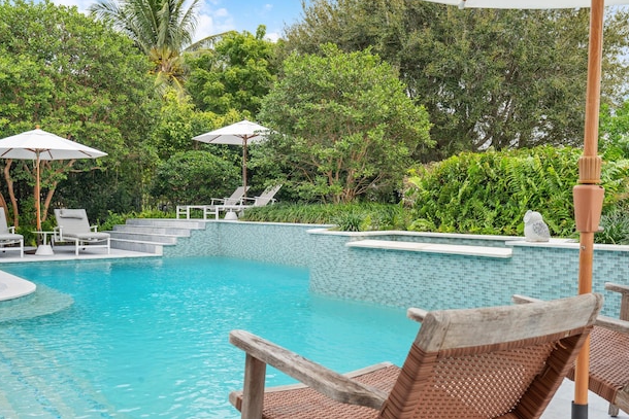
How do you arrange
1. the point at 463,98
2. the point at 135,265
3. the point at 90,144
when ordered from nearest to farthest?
the point at 135,265
the point at 90,144
the point at 463,98

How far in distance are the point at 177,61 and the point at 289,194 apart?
15.8m

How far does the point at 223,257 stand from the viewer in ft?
44.7

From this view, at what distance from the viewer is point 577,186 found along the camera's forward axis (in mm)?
2306

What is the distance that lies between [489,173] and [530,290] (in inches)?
107

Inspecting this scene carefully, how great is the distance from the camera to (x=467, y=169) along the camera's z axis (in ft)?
29.0

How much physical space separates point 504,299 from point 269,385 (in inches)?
136

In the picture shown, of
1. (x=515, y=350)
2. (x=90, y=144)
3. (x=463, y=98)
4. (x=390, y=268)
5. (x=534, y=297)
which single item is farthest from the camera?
(x=463, y=98)

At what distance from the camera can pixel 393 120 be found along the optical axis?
13840 mm

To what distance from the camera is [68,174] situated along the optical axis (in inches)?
633

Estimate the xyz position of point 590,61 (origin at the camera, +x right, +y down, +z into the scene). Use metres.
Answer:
(1.15, -0.62, 2.37)

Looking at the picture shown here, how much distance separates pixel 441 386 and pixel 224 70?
26615 millimetres

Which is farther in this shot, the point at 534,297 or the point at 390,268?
the point at 390,268

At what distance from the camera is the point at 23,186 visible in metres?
15.7

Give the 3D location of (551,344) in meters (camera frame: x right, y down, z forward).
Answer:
(0.69, 0.40, 1.67)

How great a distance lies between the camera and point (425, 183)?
9331mm

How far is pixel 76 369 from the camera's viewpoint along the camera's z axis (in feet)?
15.0

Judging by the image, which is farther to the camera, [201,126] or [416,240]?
[201,126]

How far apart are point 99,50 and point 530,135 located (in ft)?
42.5

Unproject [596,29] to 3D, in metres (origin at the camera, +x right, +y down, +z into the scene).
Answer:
(1.16, -0.74, 2.33)

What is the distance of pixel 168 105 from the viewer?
23.1 meters

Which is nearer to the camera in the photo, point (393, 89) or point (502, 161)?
point (502, 161)

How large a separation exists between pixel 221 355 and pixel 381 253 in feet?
10.2
